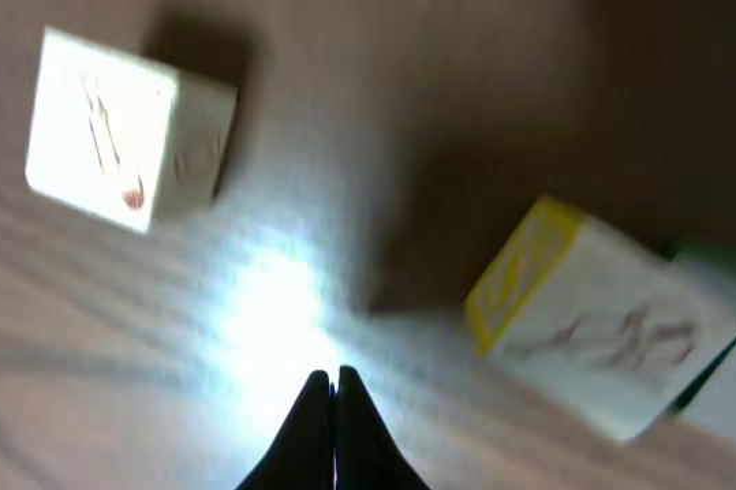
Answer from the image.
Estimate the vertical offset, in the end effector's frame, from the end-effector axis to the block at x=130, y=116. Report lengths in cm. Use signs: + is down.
-5.8
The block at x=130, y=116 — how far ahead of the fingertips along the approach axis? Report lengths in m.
0.015
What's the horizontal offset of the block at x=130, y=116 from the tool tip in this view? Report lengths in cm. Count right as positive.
-3.7
